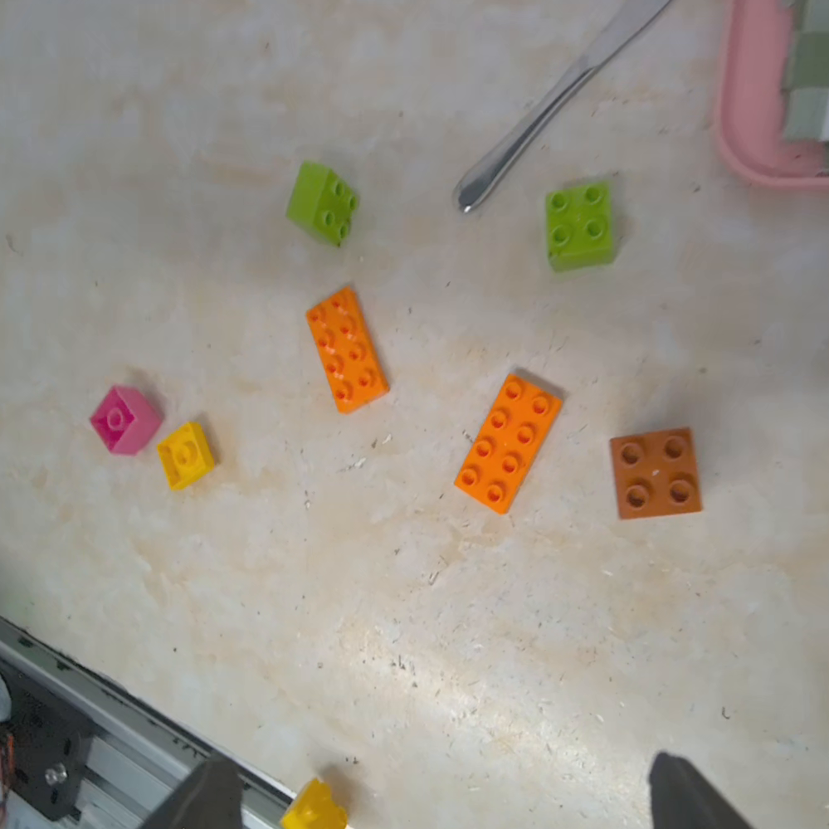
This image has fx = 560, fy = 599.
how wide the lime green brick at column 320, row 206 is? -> About 3.5 cm across.
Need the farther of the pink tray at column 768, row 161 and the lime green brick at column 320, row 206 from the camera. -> I'd go with the lime green brick.
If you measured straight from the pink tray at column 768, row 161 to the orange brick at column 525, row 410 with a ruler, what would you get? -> 15.6 cm
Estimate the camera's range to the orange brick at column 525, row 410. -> Around 28.9 cm.
